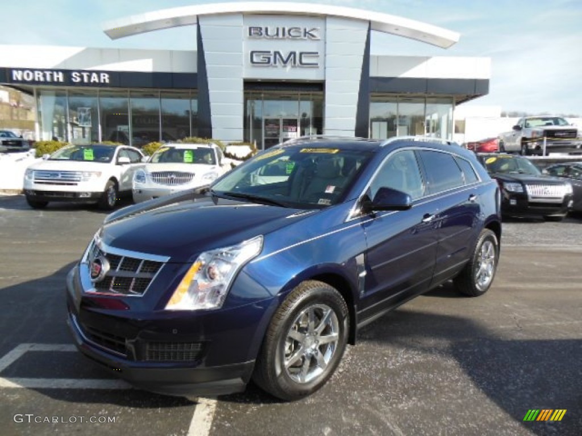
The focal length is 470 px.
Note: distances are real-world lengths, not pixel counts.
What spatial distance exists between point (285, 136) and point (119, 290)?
946 inches

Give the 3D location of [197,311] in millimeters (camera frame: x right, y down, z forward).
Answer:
(-509, 512, 2553)

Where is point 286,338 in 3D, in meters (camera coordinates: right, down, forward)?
(-0.03, 0.73, 2.83)

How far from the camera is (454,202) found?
4.59 m

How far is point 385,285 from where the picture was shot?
11.9ft

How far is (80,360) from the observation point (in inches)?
137

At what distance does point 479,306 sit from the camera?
16.3 ft

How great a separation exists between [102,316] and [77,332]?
38 centimetres

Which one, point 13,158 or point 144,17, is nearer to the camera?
point 13,158

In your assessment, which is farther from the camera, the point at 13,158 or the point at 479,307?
the point at 13,158

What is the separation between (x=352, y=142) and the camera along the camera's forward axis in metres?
4.31

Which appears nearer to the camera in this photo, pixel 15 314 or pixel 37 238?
pixel 15 314

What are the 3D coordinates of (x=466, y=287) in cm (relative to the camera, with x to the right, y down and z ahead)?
(192, 76, 514)

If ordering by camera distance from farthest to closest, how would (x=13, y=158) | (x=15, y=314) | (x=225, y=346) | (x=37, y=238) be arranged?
(x=13, y=158) > (x=37, y=238) > (x=15, y=314) > (x=225, y=346)

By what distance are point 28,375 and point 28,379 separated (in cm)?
6

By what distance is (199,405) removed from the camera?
115 inches

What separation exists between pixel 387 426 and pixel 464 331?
1796 millimetres

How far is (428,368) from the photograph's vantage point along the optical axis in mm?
3498

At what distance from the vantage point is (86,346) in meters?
2.83

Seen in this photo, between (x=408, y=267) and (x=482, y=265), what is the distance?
1825 mm

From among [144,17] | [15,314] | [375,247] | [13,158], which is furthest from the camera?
[144,17]

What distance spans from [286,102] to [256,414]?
24.4 m

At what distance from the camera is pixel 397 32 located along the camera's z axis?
23.3 m
